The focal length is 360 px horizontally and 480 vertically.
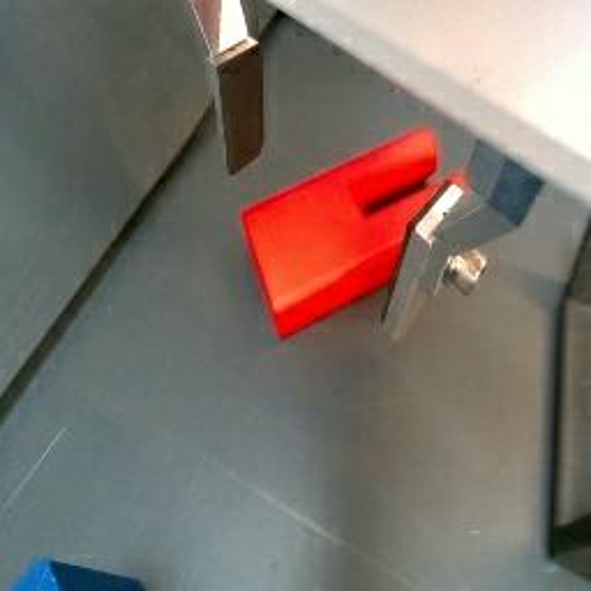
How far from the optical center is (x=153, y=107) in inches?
8.19

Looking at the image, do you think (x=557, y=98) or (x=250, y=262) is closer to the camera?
(x=557, y=98)

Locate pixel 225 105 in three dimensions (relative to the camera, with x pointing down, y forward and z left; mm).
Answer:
(-61, 151, 27)

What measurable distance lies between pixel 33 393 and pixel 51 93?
0.11m

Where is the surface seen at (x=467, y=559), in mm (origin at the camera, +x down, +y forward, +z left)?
(65, 118, -59)

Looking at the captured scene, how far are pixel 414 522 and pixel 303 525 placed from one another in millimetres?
38

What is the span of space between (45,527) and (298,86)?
8.97 inches

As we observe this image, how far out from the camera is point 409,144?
0.587ft

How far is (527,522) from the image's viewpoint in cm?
12.0

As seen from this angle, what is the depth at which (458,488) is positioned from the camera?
0.13m

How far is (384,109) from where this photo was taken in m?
0.22

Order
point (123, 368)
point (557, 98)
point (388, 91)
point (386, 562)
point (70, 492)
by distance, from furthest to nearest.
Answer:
1. point (388, 91)
2. point (123, 368)
3. point (70, 492)
4. point (386, 562)
5. point (557, 98)

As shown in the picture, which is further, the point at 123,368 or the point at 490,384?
the point at 123,368

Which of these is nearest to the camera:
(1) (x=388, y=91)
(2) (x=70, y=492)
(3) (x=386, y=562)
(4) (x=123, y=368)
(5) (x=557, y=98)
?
(5) (x=557, y=98)

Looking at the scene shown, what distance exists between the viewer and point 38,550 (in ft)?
0.44

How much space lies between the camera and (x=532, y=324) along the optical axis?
0.15m

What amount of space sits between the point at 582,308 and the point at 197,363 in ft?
0.53

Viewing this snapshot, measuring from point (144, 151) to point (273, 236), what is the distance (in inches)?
3.73

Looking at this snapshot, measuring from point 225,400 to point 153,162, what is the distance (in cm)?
11.6

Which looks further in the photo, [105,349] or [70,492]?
[105,349]

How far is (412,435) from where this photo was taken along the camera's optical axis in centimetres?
13.7

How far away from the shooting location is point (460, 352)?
0.15 m

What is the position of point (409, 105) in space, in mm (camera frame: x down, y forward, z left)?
(-90, 223, -75)
